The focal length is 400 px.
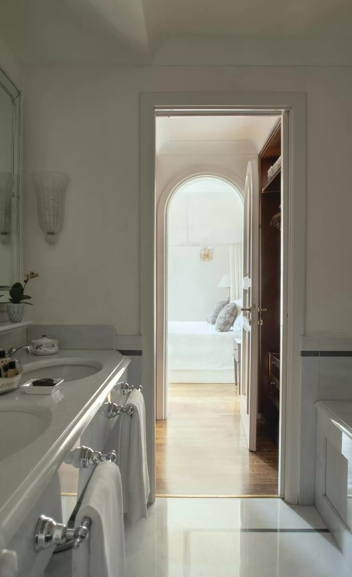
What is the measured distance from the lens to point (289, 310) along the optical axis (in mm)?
2192

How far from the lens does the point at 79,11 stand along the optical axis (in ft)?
5.69

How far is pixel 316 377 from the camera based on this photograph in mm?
2176

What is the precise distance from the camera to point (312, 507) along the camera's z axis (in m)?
2.16

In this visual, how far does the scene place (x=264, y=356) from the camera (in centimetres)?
345

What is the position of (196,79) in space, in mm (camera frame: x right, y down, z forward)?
(109, -1131, 2161)

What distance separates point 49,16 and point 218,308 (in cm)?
486

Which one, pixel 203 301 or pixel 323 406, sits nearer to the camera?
pixel 323 406

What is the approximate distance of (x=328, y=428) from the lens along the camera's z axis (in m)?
1.97

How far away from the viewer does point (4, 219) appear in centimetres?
190

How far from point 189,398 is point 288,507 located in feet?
6.93

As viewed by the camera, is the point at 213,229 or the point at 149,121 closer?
the point at 149,121

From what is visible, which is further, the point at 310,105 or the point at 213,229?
the point at 213,229

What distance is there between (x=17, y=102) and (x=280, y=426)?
88.3 inches

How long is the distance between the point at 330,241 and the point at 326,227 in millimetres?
76

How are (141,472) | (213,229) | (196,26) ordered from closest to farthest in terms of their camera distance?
(141,472) → (196,26) → (213,229)

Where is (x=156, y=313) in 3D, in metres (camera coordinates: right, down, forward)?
(-0.17, 0.22, 3.42)

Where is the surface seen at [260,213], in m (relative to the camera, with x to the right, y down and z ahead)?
(0.72, -0.64, 3.42)

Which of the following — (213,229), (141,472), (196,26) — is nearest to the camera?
(141,472)

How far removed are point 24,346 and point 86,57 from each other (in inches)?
59.6

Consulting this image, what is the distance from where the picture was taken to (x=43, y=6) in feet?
5.63

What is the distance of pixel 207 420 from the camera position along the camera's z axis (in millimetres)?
3540

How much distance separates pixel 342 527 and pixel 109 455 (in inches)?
51.1
